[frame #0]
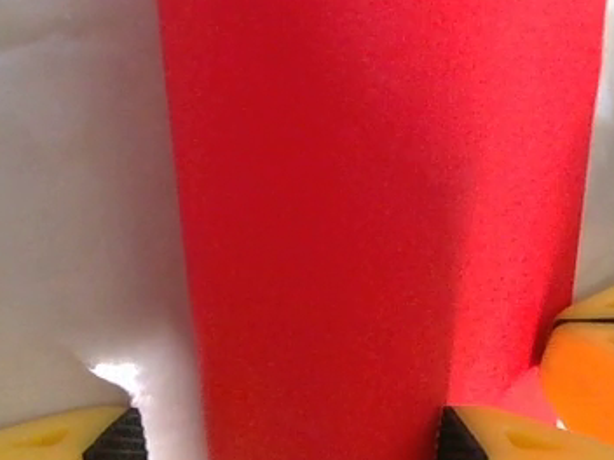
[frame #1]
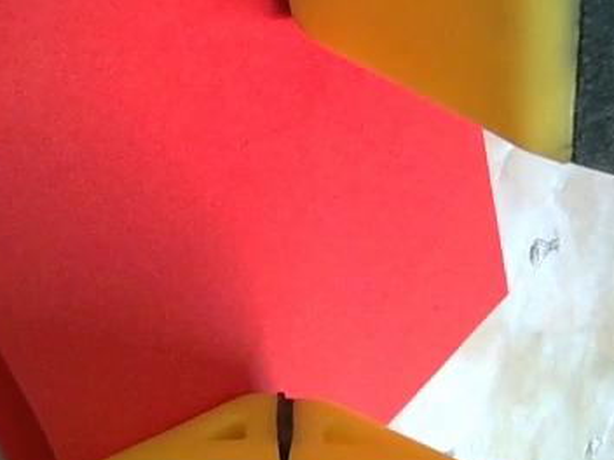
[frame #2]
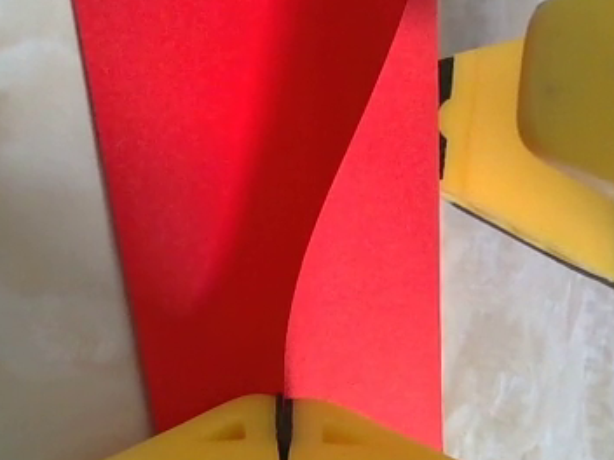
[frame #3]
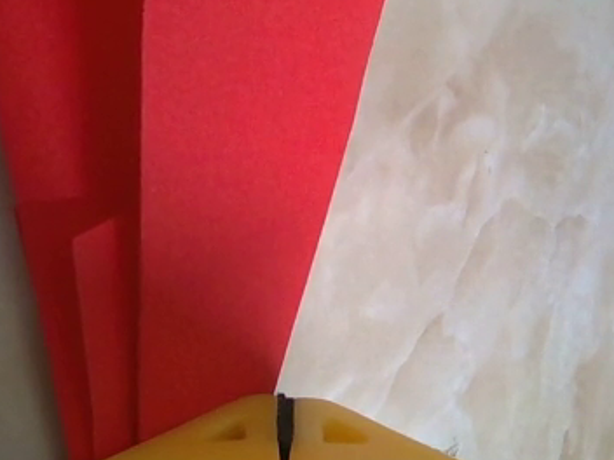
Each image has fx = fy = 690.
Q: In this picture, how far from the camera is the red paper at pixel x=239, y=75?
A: 3.1in
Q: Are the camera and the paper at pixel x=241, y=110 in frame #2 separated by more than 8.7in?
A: no
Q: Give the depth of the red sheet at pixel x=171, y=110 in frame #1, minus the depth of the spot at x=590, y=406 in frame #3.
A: -5.1in
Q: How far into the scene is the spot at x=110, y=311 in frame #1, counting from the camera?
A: 3.1in
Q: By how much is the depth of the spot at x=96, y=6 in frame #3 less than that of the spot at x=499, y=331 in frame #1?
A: 3.2in
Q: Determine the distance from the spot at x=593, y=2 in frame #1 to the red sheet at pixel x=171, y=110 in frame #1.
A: 1.8in
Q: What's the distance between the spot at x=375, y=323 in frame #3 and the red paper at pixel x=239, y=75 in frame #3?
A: 2.1in
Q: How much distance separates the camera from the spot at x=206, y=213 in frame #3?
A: 3.2in
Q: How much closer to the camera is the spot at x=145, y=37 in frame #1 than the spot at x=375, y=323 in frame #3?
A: 1.7in
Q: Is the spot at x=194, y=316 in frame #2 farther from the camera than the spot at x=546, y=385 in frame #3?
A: no
